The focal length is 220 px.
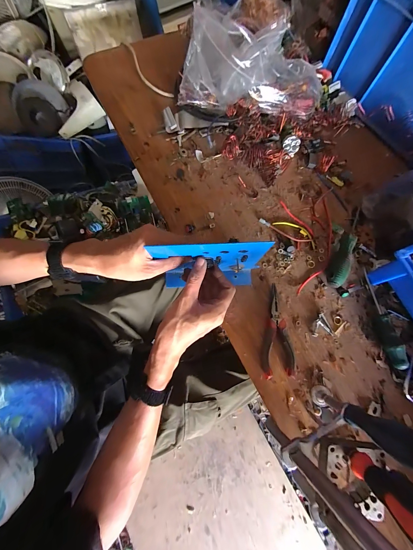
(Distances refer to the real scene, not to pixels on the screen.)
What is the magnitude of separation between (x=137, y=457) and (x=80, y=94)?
46.29 inches

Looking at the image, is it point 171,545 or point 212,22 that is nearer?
point 212,22

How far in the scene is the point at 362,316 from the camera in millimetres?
399

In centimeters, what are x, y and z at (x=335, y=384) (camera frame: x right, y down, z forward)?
(21.2, 18.0, 36.7)

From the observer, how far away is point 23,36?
2.809 feet

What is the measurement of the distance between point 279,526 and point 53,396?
1.06m

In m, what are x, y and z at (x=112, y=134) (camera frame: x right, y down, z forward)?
(-0.424, -0.637, 1.007)

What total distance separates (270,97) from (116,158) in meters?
0.90

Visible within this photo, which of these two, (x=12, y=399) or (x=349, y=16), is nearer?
(x=12, y=399)

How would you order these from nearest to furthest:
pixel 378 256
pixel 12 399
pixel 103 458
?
pixel 12 399, pixel 103 458, pixel 378 256

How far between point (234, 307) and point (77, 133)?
103.1 cm

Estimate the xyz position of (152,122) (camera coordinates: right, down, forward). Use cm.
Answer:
(-12.8, -36.1, 52.6)

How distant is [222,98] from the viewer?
18.09 inches

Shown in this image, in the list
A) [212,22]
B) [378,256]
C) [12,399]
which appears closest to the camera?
[12,399]

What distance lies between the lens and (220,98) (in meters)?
0.46

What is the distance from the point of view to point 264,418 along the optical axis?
98.2 cm

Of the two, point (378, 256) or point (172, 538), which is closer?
point (378, 256)

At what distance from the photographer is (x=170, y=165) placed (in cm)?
48.7

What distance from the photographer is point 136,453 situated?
288 millimetres

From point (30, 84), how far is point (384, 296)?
134.5 centimetres

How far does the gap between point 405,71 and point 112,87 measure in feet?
2.12

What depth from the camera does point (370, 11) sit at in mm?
437

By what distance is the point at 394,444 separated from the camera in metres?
0.21
